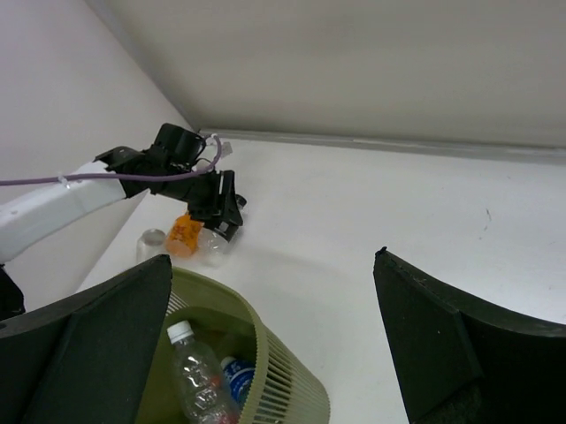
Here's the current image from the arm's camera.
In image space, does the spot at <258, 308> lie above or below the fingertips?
below
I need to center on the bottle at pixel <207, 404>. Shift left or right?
left
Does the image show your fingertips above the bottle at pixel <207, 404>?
yes
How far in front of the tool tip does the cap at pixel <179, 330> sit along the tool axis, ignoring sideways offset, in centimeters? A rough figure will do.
10 centimeters
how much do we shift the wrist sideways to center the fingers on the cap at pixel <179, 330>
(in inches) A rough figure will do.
left: 5 inches
